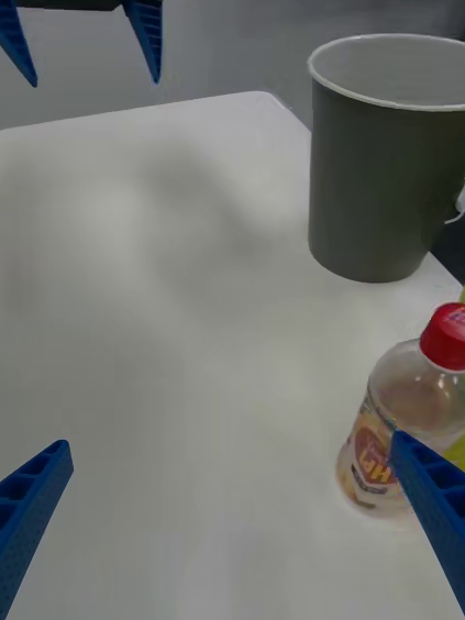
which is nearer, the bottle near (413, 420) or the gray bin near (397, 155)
The nearer one is the bottle.
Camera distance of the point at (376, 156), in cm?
The depth is 42.5 cm.
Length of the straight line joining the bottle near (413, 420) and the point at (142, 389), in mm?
The distance is about 280 mm.
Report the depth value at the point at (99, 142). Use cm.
Looks like 83.3 cm.
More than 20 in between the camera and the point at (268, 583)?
no
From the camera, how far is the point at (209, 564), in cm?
33.4 cm, roughly.
